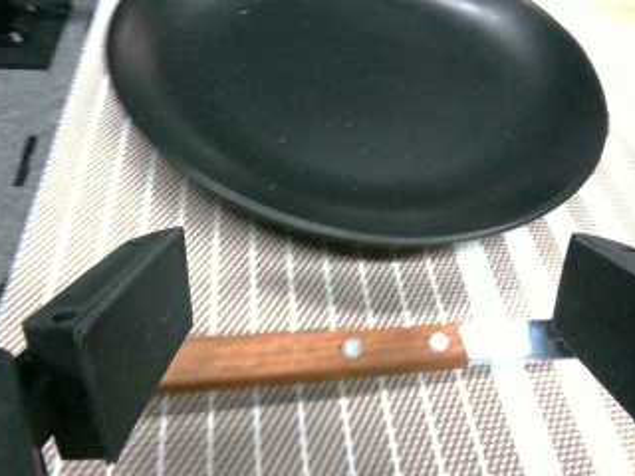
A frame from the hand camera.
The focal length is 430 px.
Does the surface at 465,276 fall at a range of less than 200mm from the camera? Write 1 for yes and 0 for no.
1
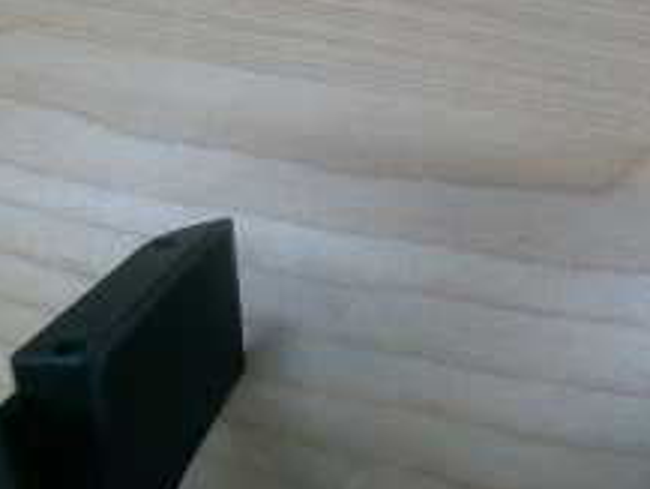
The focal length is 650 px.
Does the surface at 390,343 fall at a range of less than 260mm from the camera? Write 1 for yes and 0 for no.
1
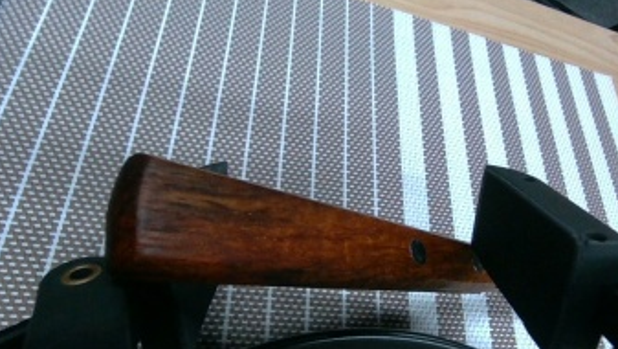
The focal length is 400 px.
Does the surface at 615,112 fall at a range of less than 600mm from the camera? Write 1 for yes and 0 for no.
1
